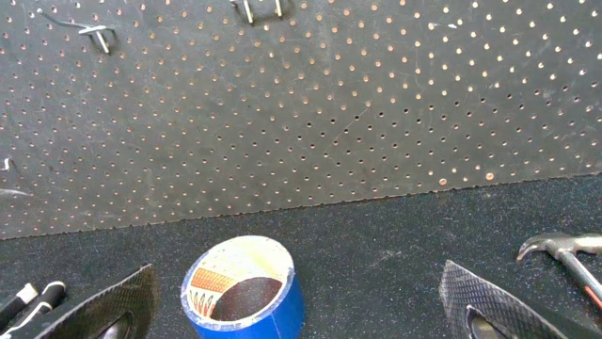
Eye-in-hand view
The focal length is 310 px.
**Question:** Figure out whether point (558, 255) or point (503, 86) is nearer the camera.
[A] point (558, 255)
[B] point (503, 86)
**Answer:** [A]

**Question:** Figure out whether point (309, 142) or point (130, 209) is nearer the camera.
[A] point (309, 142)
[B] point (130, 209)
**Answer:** [A]

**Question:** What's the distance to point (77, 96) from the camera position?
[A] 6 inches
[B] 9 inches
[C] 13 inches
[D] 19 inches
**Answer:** [C]

